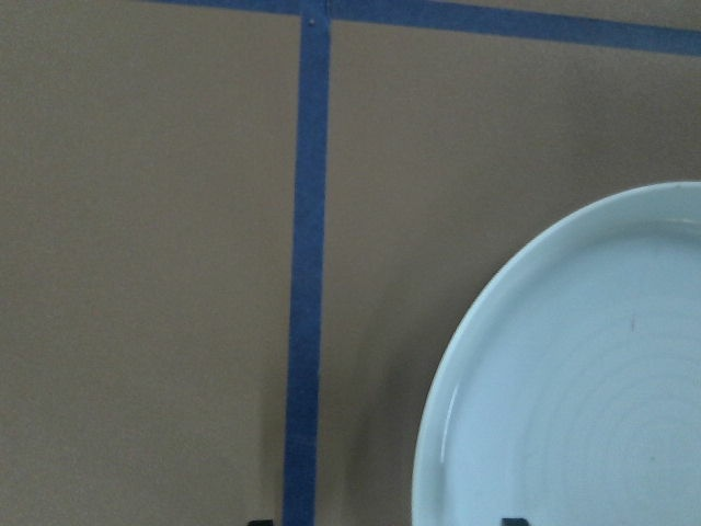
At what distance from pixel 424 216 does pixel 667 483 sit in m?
0.12

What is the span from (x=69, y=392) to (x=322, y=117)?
4.74 inches

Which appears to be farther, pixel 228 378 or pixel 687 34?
pixel 687 34

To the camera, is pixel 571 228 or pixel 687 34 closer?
pixel 571 228

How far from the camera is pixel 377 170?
177 mm

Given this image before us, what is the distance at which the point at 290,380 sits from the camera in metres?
0.17

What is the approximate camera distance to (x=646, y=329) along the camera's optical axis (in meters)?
0.18

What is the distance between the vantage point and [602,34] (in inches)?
7.54

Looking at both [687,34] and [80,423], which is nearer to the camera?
[80,423]

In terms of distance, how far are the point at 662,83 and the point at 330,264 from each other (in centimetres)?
14.3

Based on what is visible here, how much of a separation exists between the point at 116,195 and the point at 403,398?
0.377 ft

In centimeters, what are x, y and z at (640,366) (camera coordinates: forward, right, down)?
(18.0, 10.1, 3.3)

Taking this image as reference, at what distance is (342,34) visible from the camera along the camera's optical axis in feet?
0.59

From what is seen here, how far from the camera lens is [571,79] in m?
0.19

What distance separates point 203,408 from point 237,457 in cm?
1.9

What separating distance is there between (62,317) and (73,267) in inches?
0.62

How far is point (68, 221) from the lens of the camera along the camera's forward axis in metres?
0.16

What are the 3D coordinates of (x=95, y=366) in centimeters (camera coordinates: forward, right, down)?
(16.2, -8.0, 2.9)

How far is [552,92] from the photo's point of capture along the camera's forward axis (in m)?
0.19

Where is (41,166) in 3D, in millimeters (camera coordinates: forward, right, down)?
(164, -98, -34)

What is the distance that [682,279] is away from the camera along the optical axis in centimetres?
18.0
